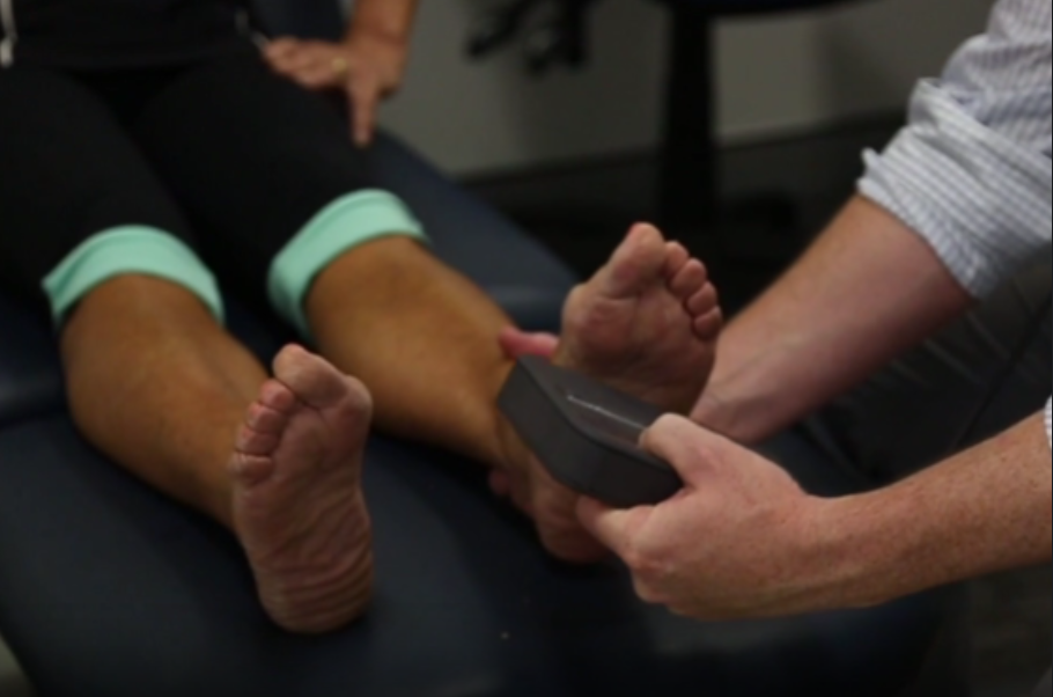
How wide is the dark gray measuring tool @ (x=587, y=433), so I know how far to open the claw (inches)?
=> Width-wise, the dark gray measuring tool @ (x=587, y=433) comes in at 3.0 inches.
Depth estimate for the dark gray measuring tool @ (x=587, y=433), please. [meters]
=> From the lens, the dark gray measuring tool @ (x=587, y=433) is about 1.760 meters away.
